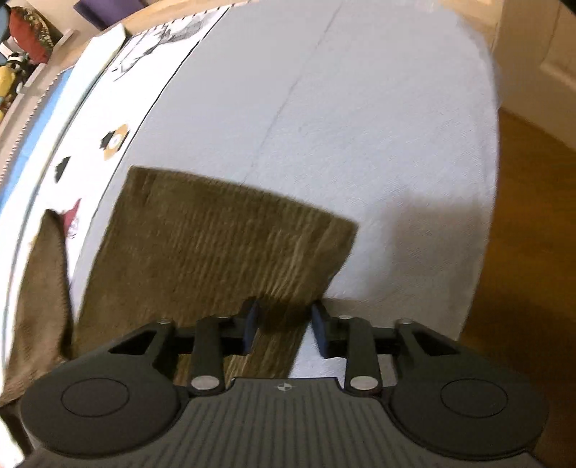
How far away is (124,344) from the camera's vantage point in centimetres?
7.2

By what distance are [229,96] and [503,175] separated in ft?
0.864

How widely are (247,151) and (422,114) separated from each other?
0.493 feet

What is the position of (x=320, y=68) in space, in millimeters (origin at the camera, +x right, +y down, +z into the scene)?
(34, -168, 222)

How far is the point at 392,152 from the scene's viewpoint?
0.591 ft

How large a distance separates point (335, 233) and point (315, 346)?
0.217ft

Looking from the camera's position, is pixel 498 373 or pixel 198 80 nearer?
pixel 498 373

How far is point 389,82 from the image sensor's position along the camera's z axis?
19.6 cm

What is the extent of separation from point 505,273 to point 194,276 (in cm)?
21.5

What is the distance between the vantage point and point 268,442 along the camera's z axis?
0.130 ft

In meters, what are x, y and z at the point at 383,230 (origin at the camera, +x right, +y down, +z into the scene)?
(0.064, -0.007, 0.168)

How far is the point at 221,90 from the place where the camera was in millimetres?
255

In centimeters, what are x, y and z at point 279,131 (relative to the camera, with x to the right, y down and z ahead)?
(-0.5, -9.3, 21.4)

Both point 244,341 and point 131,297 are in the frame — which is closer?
point 244,341

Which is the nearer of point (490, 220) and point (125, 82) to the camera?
point (490, 220)

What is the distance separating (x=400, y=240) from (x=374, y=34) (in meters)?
0.233

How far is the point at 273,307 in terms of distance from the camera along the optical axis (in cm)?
14.6

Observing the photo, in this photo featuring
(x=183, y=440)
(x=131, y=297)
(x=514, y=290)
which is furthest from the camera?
(x=131, y=297)

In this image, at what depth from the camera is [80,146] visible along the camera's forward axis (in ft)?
1.152

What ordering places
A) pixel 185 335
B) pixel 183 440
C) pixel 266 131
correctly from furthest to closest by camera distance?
pixel 266 131 > pixel 185 335 > pixel 183 440

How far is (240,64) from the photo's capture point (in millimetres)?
259

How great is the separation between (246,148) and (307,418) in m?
0.212

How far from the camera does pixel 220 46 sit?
0.287 metres
